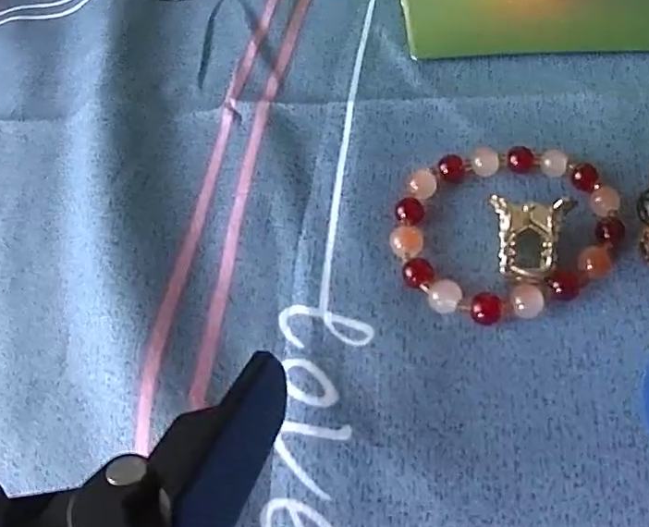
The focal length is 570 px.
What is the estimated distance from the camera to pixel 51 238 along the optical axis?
19.2 cm

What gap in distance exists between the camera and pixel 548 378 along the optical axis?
122 millimetres

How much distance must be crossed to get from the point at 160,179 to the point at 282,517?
0.382 ft

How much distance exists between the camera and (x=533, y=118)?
0.160 m

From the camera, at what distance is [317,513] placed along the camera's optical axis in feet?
0.398

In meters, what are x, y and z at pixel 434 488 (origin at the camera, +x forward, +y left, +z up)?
(0.117, -0.022, -0.050)

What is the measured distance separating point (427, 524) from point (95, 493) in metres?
0.072

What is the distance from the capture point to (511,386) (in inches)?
4.87

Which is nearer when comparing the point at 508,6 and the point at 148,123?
the point at 508,6

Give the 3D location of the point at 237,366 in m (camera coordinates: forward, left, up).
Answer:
(0.145, 0.023, -0.027)

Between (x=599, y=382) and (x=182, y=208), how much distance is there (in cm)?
13.2

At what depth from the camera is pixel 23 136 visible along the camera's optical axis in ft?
0.768

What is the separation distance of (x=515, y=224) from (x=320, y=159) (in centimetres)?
6.9

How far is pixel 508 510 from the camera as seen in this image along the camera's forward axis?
0.110 metres

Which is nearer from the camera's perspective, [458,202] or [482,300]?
[482,300]

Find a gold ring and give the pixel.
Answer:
[530, 238]

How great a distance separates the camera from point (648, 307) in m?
0.122

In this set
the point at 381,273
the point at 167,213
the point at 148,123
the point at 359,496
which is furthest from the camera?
the point at 148,123
